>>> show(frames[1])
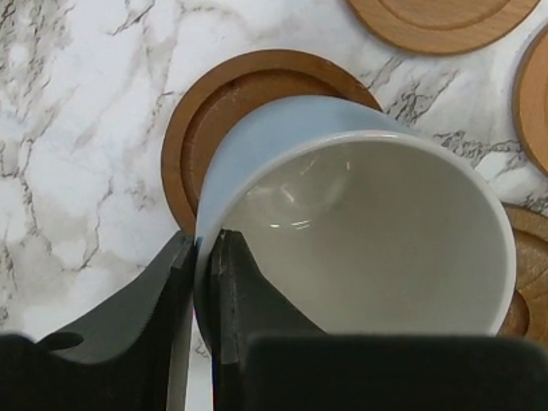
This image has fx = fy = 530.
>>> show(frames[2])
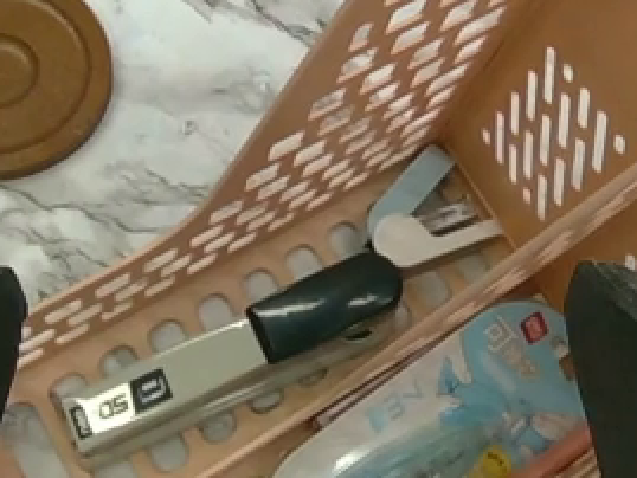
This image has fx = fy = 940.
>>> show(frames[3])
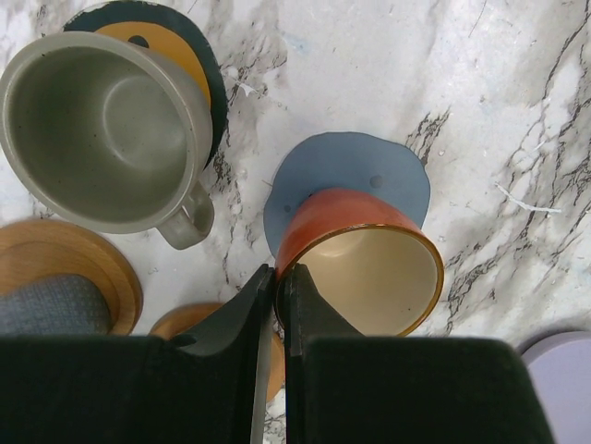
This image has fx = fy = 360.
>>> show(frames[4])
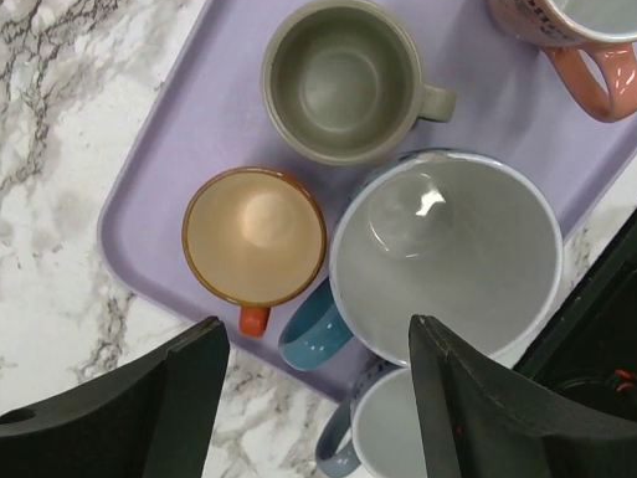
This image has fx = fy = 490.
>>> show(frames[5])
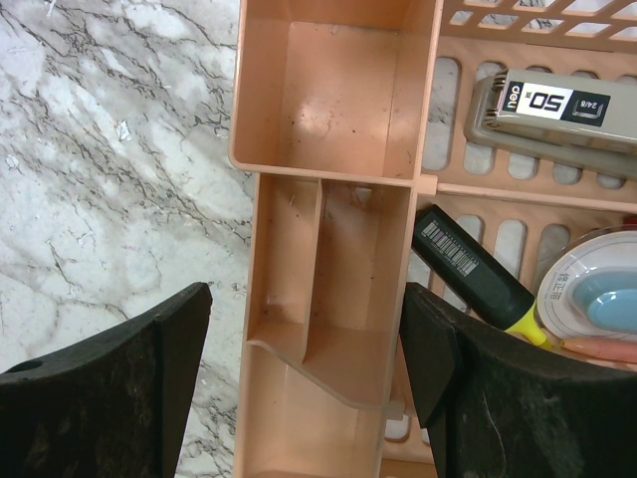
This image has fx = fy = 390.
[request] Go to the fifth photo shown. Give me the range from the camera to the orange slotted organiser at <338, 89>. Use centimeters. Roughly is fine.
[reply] 21
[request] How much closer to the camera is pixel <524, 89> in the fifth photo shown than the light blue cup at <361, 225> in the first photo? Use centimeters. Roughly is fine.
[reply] 4
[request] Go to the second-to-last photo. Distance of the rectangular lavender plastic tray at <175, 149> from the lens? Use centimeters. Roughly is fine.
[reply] 27
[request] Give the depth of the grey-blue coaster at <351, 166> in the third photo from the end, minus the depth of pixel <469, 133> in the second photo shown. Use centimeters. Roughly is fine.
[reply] -25
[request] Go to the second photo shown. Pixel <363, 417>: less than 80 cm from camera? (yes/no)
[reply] yes
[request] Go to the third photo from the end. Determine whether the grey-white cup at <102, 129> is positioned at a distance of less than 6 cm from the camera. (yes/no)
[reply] no
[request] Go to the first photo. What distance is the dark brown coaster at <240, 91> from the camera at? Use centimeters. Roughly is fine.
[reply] 24
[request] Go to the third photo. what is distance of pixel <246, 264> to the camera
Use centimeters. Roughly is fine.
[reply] 20
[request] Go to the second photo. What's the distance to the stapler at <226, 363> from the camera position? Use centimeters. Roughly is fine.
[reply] 37
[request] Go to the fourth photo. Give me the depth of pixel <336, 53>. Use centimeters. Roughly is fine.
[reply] 24
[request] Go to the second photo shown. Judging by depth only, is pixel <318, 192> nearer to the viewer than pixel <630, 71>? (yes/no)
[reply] no
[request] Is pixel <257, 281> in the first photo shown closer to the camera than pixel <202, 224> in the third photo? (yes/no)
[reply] yes
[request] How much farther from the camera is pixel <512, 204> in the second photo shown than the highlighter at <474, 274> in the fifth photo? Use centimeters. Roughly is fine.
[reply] 23
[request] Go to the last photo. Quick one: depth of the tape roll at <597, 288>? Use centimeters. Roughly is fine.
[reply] 19
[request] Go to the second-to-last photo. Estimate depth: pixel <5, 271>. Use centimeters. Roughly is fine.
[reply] 29
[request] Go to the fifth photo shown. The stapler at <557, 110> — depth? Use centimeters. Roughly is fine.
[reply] 17
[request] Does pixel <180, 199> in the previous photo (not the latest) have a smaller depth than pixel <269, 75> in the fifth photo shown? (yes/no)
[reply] no
